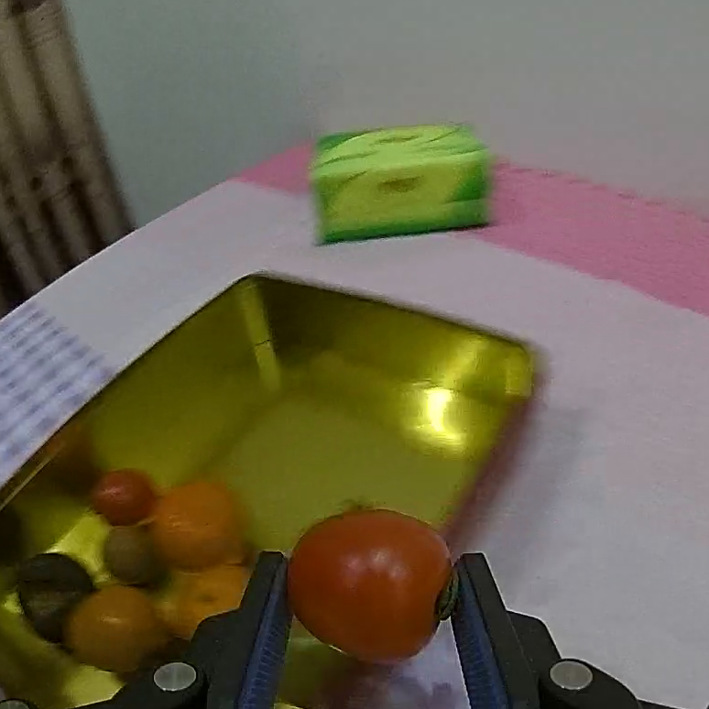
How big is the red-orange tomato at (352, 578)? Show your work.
Physical span ≈ 3.1 cm
Opposite edges: (289, 560), (439, 603)
Apparent span = √((439 − 289)² + (603 − 560)²) = 156 px
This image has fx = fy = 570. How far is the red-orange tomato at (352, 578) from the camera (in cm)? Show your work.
Distance = focal length × physical span ÷ apparent span = 570 × 3.1 ÷ 156 = 11.3 cm
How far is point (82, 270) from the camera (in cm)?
46.3
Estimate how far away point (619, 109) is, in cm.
38.7
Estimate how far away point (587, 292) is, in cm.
33.9
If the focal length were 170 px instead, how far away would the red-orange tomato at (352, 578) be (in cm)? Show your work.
Distance = focal length × physical span ÷ apparent span = 170 × 3.1 ÷ 156 = 3.4 cm
